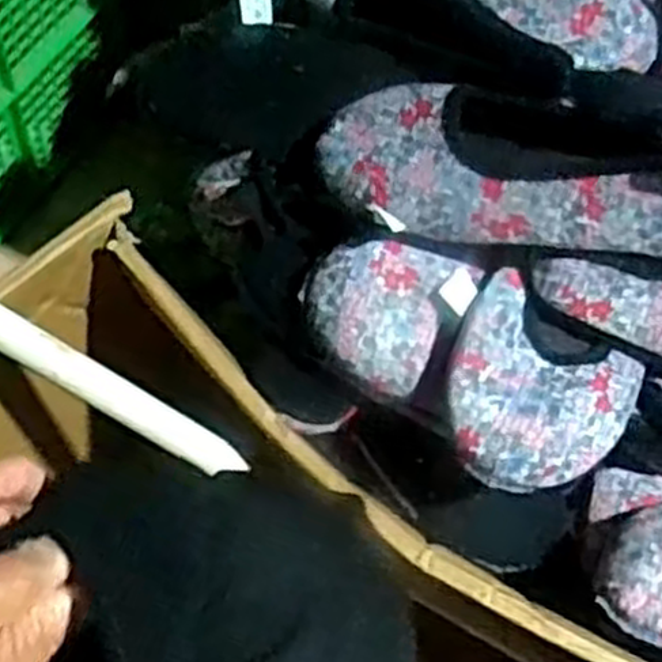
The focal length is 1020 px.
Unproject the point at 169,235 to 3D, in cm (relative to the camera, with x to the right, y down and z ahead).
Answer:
(-13.7, -8.1, 86.3)

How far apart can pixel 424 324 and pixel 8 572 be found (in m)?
0.320

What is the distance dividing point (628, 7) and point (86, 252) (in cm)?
36.9

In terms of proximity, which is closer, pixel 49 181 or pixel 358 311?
pixel 358 311

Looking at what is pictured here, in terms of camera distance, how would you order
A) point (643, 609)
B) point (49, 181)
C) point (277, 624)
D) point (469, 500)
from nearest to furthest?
point (277, 624) → point (643, 609) → point (469, 500) → point (49, 181)

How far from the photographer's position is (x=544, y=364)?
1.935 feet

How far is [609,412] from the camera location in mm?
585

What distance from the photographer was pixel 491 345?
1.909 ft

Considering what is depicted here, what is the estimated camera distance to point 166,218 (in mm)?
869

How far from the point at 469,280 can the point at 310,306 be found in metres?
0.096

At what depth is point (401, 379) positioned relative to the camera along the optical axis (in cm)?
60.1

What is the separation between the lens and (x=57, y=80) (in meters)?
0.950

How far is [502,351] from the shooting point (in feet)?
1.915

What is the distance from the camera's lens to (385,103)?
60.9 cm

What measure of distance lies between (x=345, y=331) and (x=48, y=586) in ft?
0.914

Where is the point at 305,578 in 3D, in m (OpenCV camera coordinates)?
(-0.010, 0.095, 0.398)

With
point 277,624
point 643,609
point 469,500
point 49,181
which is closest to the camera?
point 277,624

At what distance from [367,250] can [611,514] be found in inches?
8.93

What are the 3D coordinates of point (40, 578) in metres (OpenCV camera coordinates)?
(-0.101, 0.085, 0.355)

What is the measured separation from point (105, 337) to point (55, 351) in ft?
0.498

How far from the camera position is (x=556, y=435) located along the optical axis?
56.3cm

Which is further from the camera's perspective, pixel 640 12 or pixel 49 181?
pixel 49 181
